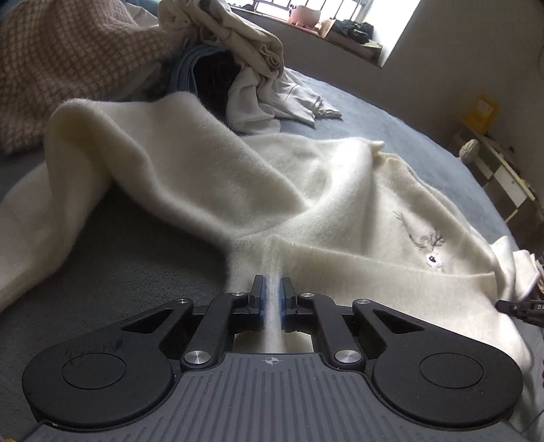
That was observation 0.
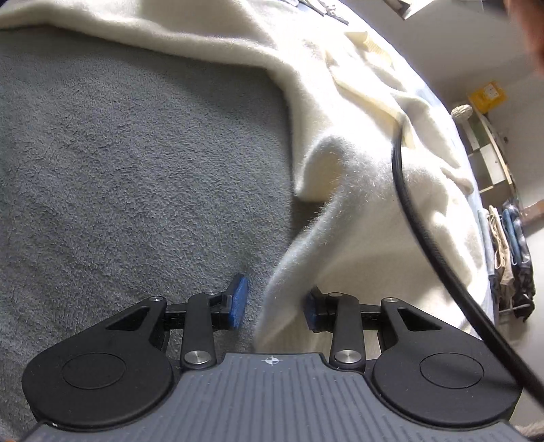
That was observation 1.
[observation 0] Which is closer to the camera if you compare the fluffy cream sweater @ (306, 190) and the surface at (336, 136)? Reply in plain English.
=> The fluffy cream sweater @ (306, 190) is in front.
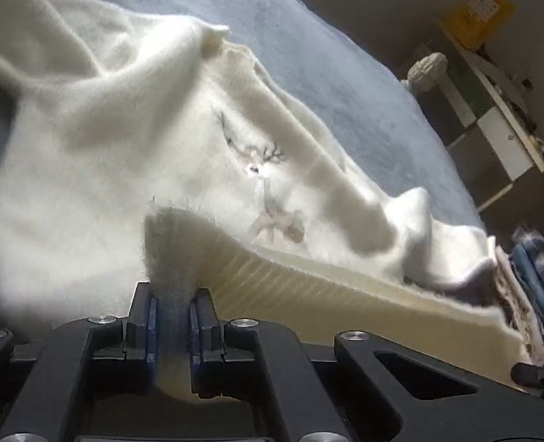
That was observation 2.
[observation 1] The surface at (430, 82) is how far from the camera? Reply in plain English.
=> Somewhere near 136.3 centimeters.
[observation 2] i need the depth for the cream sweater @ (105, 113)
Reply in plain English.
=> 36.8 centimeters from the camera.
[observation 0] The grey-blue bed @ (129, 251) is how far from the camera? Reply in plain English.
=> About 15.9 centimeters from the camera.
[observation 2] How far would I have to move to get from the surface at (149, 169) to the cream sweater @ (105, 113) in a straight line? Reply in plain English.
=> Around 5.6 centimeters, point to point.
